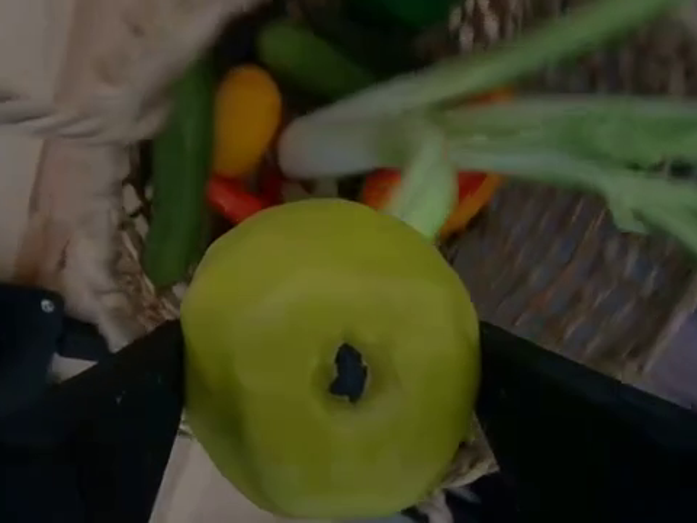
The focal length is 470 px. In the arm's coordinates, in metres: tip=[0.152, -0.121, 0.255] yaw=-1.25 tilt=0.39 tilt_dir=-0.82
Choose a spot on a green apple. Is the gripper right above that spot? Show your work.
Green apple: at (328, 356)
Where the gripper would land: (331, 347)
Offset right in the image ≈ -0.010 m
Offset up in the image ≈ 0.007 m
Image right, in the arm's axes = (cos(yaw), sin(yaw)) = (cos(-1.25), sin(-1.25)) = (0.315, -0.949)
Image up, in the arm's axes = (-sin(yaw), cos(yaw)) = (0.949, 0.315)
Move = offset right · image right + offset up · image up = -0.010 · (0.315, -0.949) + 0.007 · (0.949, 0.315) = (0.003, 0.012) m
New position = tip + move = (0.152, -0.121) + (0.003, 0.012) = (0.155, -0.109) m
Length of the move = √(0.003² + 0.012²) = 0.012 m
Lined up (within 0.02 m)? 0.012 < 0.02, so yes
